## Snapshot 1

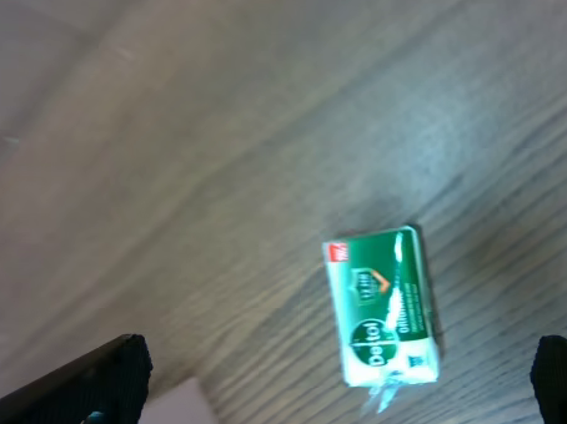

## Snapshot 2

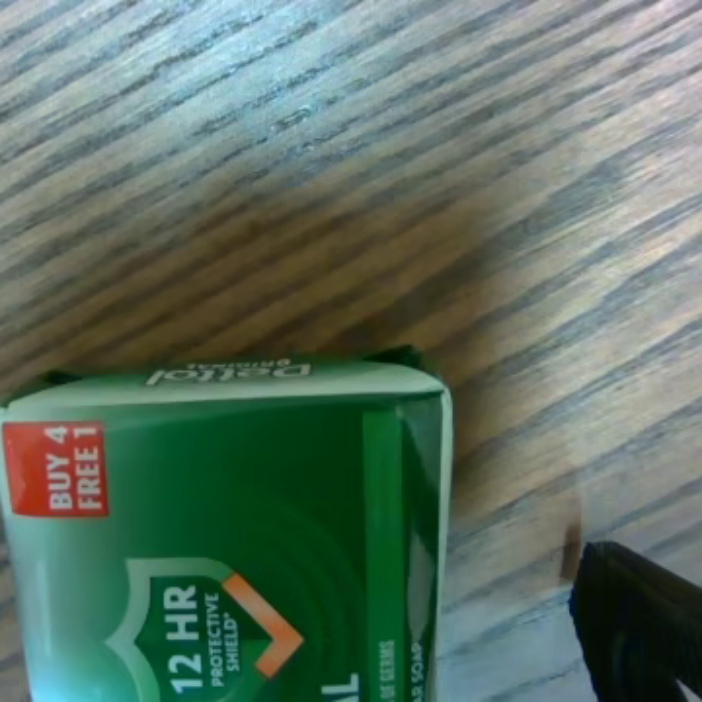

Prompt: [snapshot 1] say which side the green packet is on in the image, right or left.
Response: right

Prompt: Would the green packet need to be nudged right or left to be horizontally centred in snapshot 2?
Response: right

